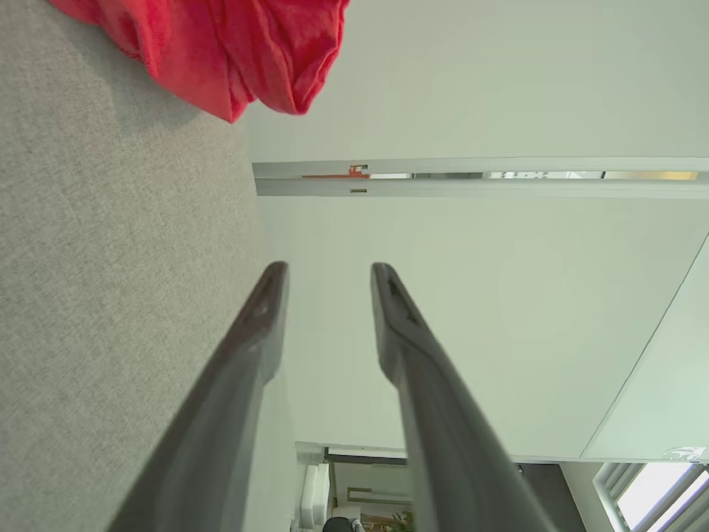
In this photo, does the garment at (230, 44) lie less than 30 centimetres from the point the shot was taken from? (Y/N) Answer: Y
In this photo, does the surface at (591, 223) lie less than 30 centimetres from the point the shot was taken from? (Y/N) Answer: N
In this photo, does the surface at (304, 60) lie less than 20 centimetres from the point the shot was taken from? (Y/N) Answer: Y
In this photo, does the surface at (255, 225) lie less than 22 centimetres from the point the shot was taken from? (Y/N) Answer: N
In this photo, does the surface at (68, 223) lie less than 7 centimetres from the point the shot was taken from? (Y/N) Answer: N
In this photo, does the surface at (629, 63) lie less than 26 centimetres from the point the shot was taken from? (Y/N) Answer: N
